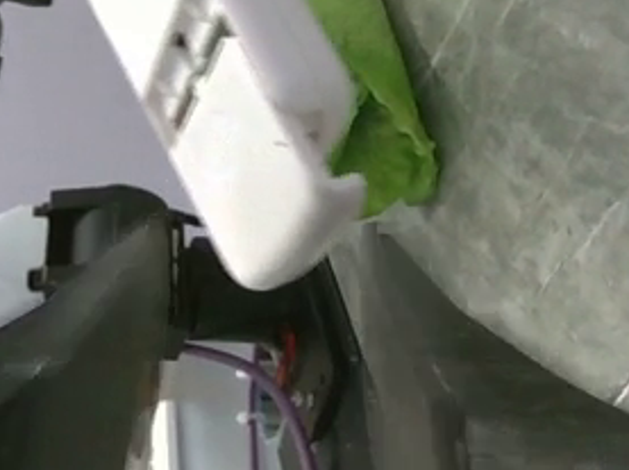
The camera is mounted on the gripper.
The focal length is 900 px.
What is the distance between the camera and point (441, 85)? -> 39.0 cm from the camera.
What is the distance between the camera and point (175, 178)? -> 84.3 cm from the camera.
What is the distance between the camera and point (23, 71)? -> 74.8 cm from the camera.
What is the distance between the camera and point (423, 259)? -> 39.5 cm from the camera.
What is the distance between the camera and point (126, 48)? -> 18.0 cm from the camera.
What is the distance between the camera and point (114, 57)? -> 75.9 cm from the camera.
